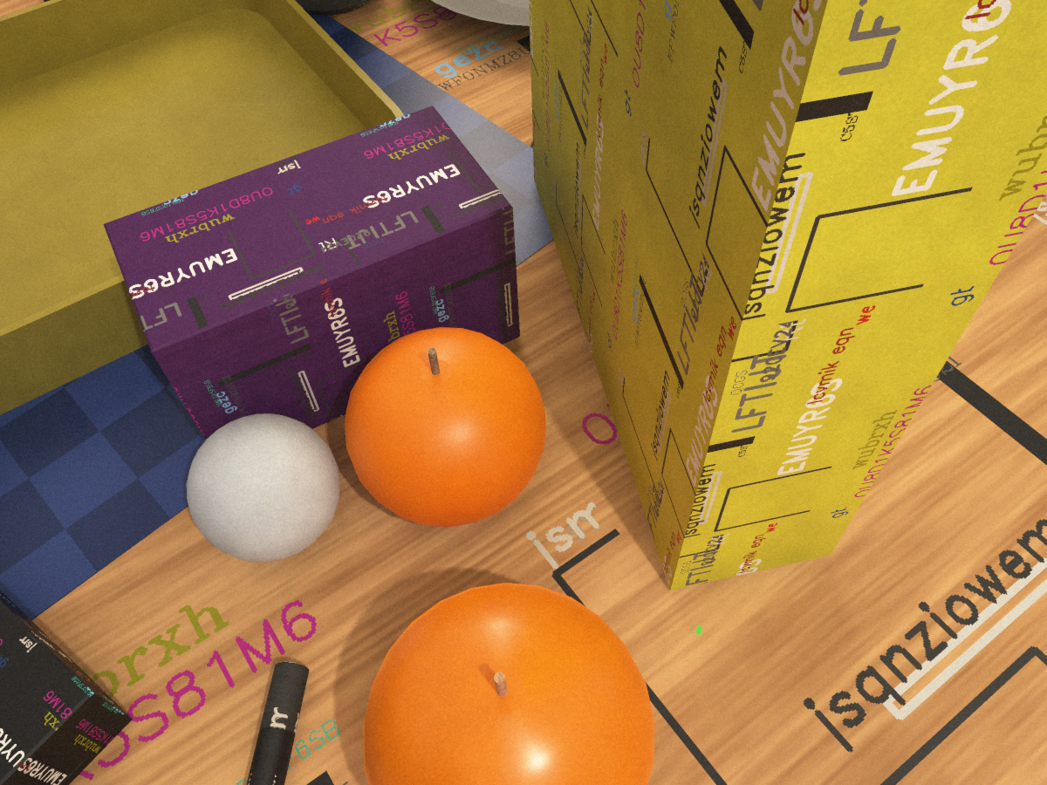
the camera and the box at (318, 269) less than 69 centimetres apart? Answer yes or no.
Yes.
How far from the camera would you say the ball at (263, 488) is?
26.3 centimetres.
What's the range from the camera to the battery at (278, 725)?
25.6 centimetres.
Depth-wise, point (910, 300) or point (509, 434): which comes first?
Point (910, 300).
